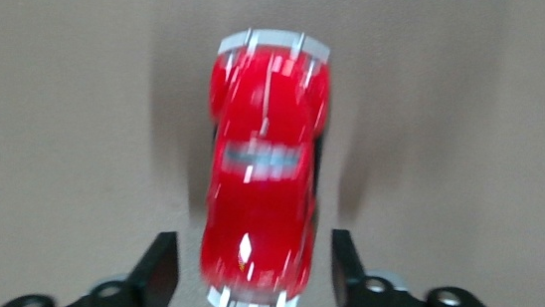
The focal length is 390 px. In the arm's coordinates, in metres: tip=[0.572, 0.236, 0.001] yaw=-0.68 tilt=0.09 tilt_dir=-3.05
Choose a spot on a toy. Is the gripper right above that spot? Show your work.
Toy: pixel (271, 73)
Going straight down, the gripper lands at: (255, 248)
Offset right in the image ≈ 0.009 m
Offset up in the image ≈ 0.076 m
Image right, in the arm's axes = (cos(yaw), sin(yaw)) = (cos(-0.68), sin(-0.68)) = (0.778, -0.629)
Image up, in the arm's axes = (-sin(yaw), cos(yaw)) = (0.629, 0.778)
Move = offset right × image right + offset up × image up = 0.009 × (0.778, -0.629) + 0.076 × (0.629, 0.778) = (0.055, 0.053) m
New position = tip + move = (0.572, 0.236) + (0.055, 0.053) = (0.627, 0.289) m
Distance to move = √(0.055² + 0.053²) = 0.076 m
Lined up (within 0.02 m)? 0.076 ≥ 0.02, so no
